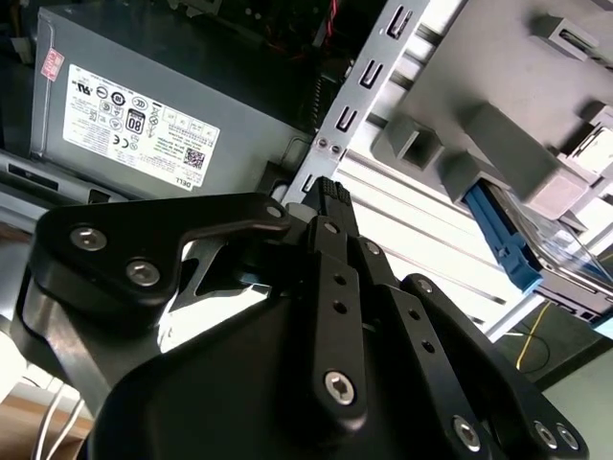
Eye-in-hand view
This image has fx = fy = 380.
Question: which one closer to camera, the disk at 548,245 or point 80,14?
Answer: point 80,14

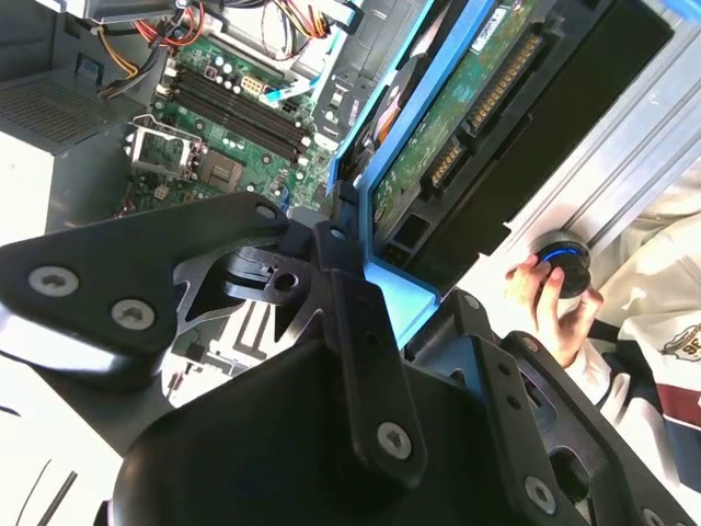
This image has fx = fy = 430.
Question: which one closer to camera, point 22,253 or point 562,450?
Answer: point 22,253

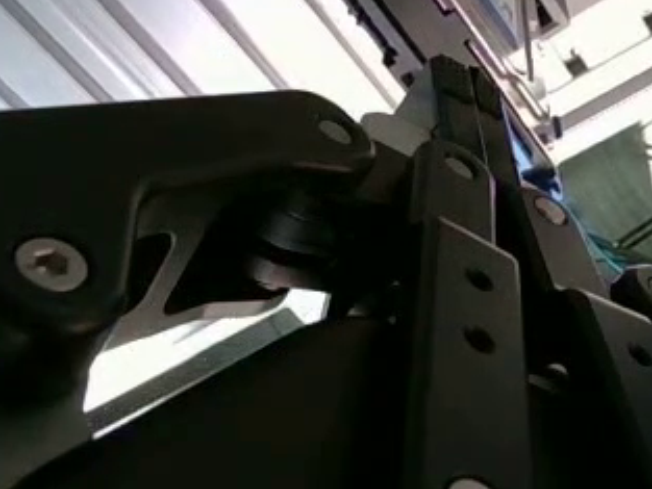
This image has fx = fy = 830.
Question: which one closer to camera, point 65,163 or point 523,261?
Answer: point 65,163

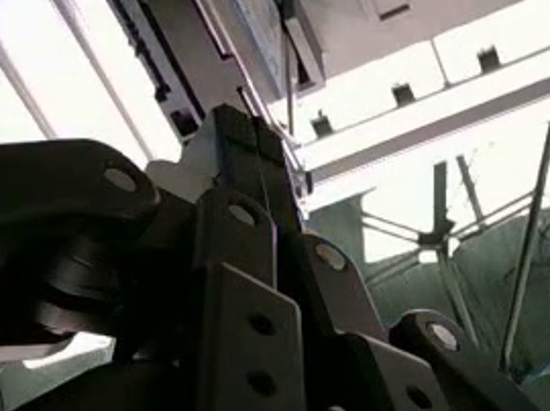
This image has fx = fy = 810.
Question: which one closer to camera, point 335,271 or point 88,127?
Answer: point 335,271

